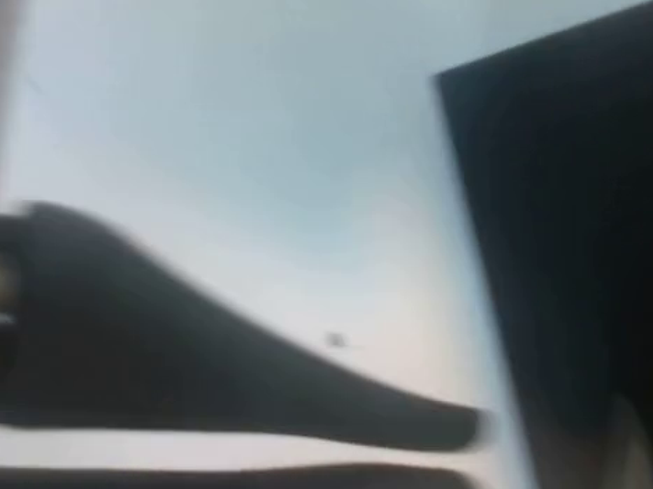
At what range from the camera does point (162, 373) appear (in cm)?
12.5

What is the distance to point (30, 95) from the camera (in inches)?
10.90

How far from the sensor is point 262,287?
24.5 centimetres

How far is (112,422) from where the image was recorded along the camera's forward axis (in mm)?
122

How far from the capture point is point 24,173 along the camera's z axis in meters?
0.279

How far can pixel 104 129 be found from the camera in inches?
10.48

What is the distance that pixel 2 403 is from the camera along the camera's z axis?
118mm

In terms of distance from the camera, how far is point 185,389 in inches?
4.94

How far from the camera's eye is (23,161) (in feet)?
0.914
